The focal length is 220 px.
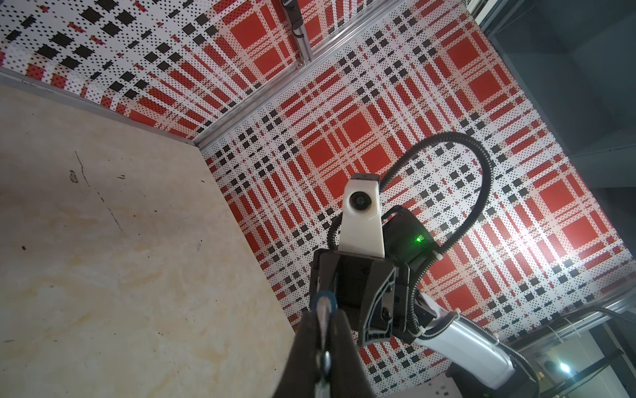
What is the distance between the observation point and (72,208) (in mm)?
324

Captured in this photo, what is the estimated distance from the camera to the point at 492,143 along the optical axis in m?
0.667

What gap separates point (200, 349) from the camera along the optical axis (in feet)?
1.263

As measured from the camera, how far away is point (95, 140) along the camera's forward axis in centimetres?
41.2

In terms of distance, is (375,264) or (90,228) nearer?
(375,264)

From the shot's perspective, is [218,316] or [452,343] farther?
[218,316]

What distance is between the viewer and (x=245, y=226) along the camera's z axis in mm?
775

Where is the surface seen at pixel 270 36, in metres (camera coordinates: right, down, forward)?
(-0.137, -0.395, 0.588)

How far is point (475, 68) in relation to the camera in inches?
26.49

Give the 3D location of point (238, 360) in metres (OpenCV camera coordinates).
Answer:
(-0.168, 0.303, 0.444)

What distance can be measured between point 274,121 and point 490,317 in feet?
2.911

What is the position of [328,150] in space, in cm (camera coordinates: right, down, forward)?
(1.8, -14.3, 73.4)

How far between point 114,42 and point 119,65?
4.8 centimetres

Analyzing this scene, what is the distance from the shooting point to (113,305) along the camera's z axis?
0.306 metres

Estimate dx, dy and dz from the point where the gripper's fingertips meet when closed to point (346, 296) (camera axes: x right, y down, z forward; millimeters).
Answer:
(24, 42, 130)

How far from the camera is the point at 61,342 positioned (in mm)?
248

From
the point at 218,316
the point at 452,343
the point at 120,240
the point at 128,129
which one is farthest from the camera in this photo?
the point at 128,129

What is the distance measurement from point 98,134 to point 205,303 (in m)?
0.365

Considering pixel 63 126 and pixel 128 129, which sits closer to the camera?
pixel 63 126

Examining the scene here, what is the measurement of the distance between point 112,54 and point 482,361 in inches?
32.57

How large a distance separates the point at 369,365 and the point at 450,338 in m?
0.508

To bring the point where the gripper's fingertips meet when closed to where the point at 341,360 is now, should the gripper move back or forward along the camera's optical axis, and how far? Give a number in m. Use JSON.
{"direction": "back", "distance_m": 0.027}

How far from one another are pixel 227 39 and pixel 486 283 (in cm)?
94.7

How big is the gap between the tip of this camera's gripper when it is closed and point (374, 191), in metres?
0.139

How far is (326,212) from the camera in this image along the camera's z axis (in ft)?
2.416

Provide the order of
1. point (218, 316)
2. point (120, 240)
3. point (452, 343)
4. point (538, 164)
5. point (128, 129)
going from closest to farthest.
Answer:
point (452, 343), point (120, 240), point (218, 316), point (128, 129), point (538, 164)

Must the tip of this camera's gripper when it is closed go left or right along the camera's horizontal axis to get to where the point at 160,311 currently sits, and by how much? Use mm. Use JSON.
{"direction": "left", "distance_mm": 260}
